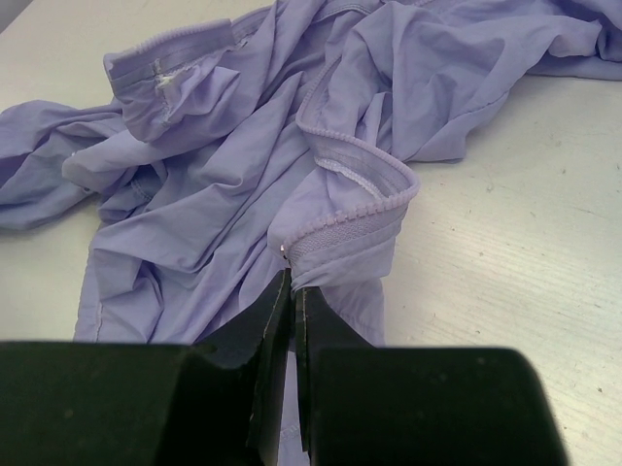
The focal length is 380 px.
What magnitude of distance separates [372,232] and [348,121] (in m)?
0.138

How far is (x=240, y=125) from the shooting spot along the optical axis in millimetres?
269

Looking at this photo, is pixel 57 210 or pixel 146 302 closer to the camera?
pixel 146 302

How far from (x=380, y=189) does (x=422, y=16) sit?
0.155 m

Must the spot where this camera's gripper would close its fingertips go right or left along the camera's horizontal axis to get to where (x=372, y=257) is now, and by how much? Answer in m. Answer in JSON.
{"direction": "right", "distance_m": 0.029}

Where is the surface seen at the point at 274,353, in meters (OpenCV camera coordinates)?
(-0.009, 0.027, 0.088)

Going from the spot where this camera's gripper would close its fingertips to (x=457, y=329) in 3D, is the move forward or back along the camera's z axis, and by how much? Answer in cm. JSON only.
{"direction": "forward", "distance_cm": 7.7}

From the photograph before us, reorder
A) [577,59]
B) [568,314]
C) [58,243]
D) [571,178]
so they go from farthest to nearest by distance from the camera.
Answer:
1. [58,243]
2. [577,59]
3. [571,178]
4. [568,314]

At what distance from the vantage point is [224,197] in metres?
0.254

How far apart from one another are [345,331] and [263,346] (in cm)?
1.9

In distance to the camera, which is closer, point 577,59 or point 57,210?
point 577,59

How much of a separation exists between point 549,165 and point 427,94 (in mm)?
95

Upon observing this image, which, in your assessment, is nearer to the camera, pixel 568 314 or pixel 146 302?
pixel 568 314

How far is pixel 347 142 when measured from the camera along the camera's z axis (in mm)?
211

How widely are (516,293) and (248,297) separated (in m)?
0.167

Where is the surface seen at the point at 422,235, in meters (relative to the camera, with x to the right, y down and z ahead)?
(0.075, -0.002, 0.257)

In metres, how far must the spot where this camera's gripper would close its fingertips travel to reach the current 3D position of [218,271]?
0.126

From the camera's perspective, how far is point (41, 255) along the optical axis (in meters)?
0.350

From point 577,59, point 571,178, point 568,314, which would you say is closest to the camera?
point 568,314

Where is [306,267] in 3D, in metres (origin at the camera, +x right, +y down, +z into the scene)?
(-0.002, 0.010, 0.128)

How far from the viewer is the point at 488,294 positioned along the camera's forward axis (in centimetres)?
23.0

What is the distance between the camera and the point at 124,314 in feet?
0.907

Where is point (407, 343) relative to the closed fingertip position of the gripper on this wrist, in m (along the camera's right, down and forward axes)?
(0.065, 0.047, 0.082)

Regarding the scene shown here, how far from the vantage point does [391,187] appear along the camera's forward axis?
18.2cm

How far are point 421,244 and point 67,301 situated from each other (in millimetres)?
292

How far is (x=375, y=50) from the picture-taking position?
27.9 centimetres

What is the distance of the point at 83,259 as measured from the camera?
1.096 feet
